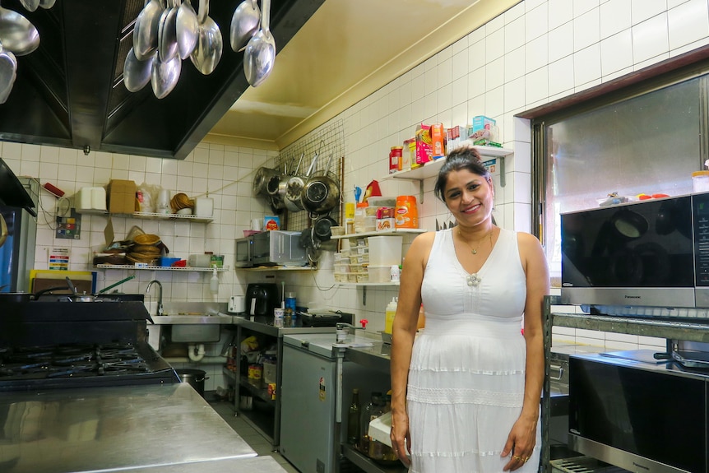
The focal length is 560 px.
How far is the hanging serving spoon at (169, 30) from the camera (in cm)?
97.1
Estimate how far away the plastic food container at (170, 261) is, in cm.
535.9
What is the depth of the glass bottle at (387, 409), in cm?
280.5
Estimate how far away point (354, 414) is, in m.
3.111
